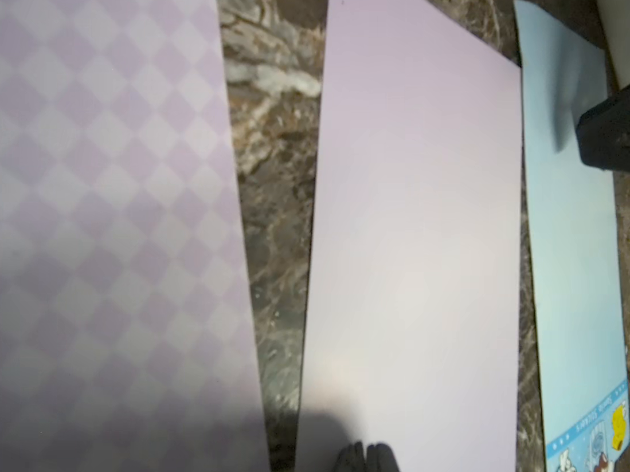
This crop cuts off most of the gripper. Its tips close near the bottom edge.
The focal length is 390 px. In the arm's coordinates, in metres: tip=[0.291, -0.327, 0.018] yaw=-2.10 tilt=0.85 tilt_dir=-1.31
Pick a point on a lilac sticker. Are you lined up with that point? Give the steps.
Lilac sticker: at (414, 207)
Going straight down, the gripper lands at: (351, 455)
Offset right in the picture: about 0.021 m
Offset up in the picture: about 0.062 m
Picture right, in the arm's axes = (cos(yaw), sin(yaw)) = (cos(-2.10), sin(-2.10)) = (-0.505, -0.863)
Picture up, in the arm's axes = (-sin(yaw), cos(yaw)) = (0.863, -0.505)
Move = offset right * picture right + offset up * picture up = 0.021 * (-0.505, -0.863) + 0.062 * (0.863, -0.505) = (0.043, -0.049) m
New position = tip + move = (0.291, -0.327) + (0.043, -0.049) = (0.334, -0.376) m
Distance to move = sqrt(0.043^2 + (-0.049)^2) = 0.065 m
Lined up (within 0.02 m)? 0.065 >= 0.02, so no
